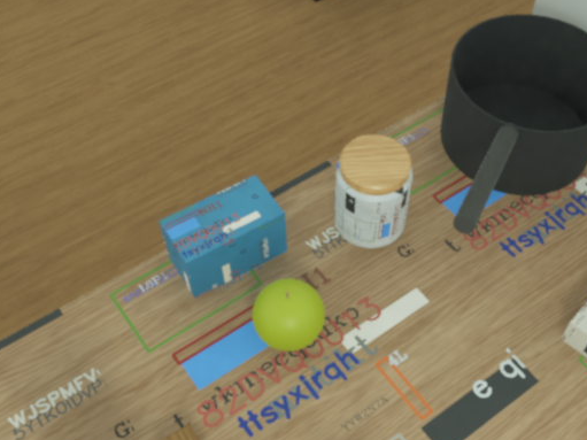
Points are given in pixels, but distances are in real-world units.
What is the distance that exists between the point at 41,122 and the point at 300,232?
132.1 cm

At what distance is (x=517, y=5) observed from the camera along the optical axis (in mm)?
2255

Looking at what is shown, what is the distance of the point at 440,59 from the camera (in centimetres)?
212.1

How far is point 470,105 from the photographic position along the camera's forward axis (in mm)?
850

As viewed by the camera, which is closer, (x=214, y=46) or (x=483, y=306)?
(x=483, y=306)

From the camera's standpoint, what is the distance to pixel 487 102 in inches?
39.41

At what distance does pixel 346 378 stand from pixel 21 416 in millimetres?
324

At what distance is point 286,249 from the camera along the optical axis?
0.87 meters

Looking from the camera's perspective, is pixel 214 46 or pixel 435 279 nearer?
pixel 435 279

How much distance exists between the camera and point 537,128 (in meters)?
0.97

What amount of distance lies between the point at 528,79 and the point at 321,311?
47.0cm

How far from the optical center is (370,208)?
2.645 ft

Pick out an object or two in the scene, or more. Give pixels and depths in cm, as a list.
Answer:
- pot (526,93): 101.0 cm
- jar (372,191): 78.7 cm
- box (225,236): 79.7 cm

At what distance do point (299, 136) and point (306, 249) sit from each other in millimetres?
1115

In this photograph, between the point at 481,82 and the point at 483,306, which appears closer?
the point at 483,306

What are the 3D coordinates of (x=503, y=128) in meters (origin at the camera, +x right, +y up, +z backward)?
(0.231, 0.101, -0.825)

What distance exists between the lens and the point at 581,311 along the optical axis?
0.77 m

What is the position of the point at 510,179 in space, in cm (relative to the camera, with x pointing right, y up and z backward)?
(25.9, 4.8, -89.2)
